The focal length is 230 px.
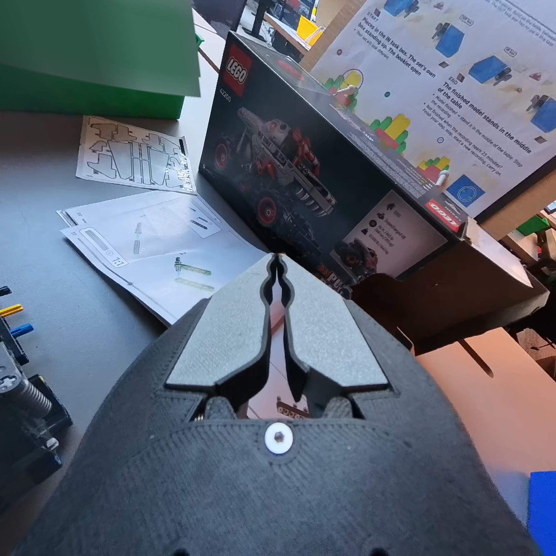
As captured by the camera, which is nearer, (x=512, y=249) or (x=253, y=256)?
(x=253, y=256)

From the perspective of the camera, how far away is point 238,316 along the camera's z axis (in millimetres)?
87

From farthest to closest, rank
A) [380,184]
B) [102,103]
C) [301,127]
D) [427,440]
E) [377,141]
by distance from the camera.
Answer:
[102,103] → [377,141] → [301,127] → [380,184] → [427,440]

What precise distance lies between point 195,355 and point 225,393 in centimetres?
1.6

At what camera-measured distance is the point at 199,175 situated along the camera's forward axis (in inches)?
11.85

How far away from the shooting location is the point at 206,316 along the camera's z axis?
0.286 ft

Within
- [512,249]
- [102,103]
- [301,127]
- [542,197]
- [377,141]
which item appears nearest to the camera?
[301,127]

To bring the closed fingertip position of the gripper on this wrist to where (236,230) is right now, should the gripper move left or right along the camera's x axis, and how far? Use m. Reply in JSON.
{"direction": "left", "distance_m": 0.048}

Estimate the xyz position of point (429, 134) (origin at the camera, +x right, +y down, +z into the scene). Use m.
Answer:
(0.179, -0.169, 0.275)

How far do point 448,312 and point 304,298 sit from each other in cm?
24.1

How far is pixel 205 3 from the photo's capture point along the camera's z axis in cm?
118.0

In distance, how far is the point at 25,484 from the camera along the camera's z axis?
9.3 cm

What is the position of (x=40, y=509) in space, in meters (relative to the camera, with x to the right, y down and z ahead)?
(-0.112, 0.109, 0.110)

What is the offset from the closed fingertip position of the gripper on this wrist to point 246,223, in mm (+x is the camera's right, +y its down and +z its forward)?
(-38, -53, 133)

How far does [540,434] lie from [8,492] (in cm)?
52.6

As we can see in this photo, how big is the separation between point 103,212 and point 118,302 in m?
0.091

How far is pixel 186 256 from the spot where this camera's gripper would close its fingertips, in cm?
10.4

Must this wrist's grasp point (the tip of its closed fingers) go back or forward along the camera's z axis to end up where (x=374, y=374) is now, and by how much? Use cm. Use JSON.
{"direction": "back", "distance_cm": 8.5}

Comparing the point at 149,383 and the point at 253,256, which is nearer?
the point at 149,383

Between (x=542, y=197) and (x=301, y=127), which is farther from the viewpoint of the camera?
(x=542, y=197)

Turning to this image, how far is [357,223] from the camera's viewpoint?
0.652ft

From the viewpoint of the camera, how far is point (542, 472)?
0.252 metres

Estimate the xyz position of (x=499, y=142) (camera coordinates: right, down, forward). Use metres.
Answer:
(0.241, -0.147, 0.253)

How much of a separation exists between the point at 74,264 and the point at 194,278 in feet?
0.285

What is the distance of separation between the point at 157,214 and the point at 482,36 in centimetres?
39.7

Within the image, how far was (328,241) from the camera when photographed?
223mm

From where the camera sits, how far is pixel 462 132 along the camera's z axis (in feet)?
0.866
